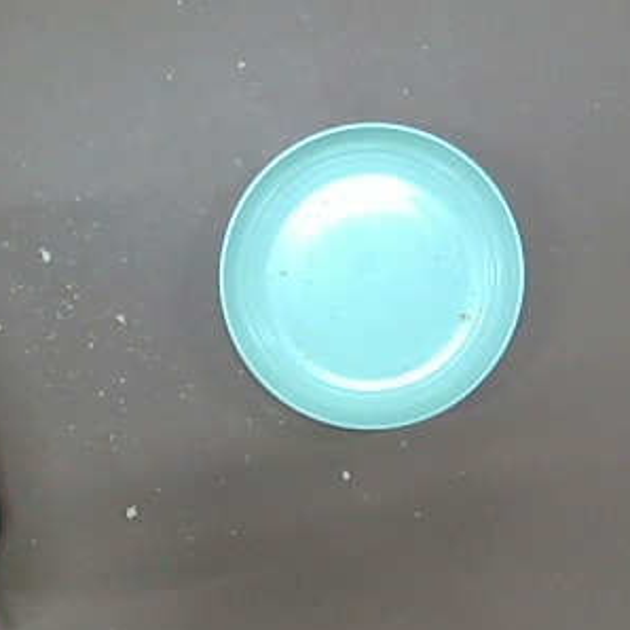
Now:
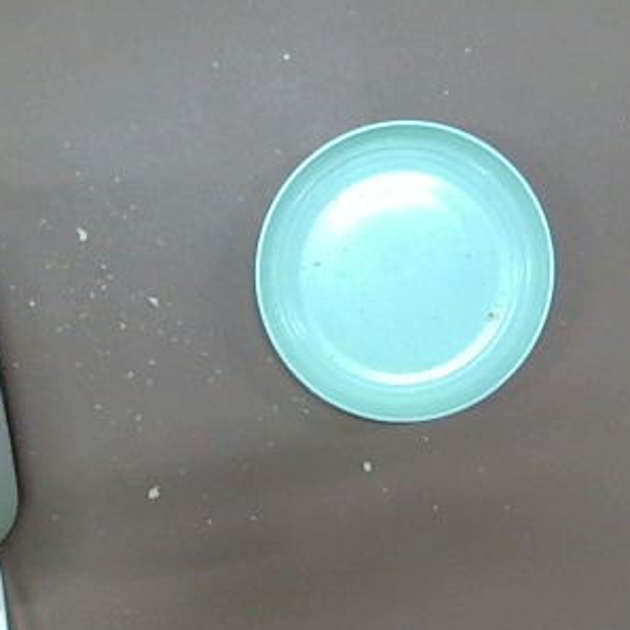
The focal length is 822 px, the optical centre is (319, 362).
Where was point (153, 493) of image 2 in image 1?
[131, 512]
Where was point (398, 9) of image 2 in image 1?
[352, 10]
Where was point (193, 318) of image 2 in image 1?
[161, 334]
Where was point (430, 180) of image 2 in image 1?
[393, 182]
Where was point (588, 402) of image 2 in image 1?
[568, 400]
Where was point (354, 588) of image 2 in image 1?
[339, 599]
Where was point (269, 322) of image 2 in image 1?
[237, 334]
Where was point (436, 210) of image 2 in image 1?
[401, 212]
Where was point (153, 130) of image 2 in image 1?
[110, 146]
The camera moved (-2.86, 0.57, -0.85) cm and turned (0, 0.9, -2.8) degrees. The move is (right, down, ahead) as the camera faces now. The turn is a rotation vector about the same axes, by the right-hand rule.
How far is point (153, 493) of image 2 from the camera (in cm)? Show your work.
In image 1: (131, 512)
Lens distortion: small
With the camera's turn undone = (131, 512) rotated by (0, -0.9, 2.8) degrees = (110, 503)
Parallax in x = 110 - 153 = -43 px
Pixels from centre = 110 - 319 = -209 px
Depth = (focal length × move right - pixels from centre × move ahead) / parallax = (822 × (-2.86) - (-209) × (-0.85)) / (-43) = (-2350.92 - 177.65) / (-43) = -2528.57 / (-43) = 58.8 cm
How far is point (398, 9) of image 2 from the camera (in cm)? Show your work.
In image 1: (352, 10)
Lens distortion: small
With the camera's turn undone = (352, 10) rotated by (0, -0.9, 2.8) degrees = (356, 12)
Parallax in x = 356 - 398 = -42 px
Pixels from centre = 356 - 319 = 37 px
Depth = (focal length × move right - pixels from centre × move ahead) / parallax = (822 × (-2.86) - 37 × (-0.85)) / (-42) = (-2350.92 - (-31.45)) / (-42) = -2319.47 / (-42) = 55.2 cm
